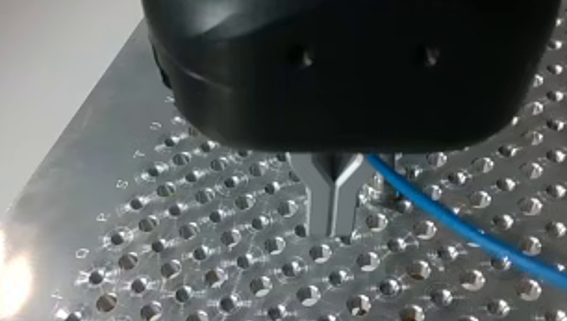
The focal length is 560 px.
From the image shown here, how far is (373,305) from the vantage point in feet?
0.70

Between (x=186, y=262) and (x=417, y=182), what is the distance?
10.7cm

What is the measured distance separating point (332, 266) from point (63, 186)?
0.14 metres

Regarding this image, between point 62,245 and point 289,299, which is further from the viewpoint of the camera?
point 62,245

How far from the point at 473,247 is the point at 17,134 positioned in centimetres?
25.6

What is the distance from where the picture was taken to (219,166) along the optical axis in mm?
274

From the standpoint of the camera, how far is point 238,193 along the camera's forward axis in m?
0.26

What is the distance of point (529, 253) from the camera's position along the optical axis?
0.22 meters

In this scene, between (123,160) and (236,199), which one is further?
(123,160)

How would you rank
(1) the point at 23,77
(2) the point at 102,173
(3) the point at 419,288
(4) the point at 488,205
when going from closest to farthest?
(3) the point at 419,288 < (4) the point at 488,205 < (2) the point at 102,173 < (1) the point at 23,77

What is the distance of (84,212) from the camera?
10.34 inches

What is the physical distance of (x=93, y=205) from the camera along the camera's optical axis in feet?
0.87

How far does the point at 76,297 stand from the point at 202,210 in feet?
0.21

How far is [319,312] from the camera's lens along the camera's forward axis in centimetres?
21.4

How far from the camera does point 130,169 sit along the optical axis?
27.7cm

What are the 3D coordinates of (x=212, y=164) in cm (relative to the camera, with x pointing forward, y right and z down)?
(27.4, -3.5, 0.2)

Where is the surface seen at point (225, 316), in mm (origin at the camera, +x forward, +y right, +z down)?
(218, -23, 61)
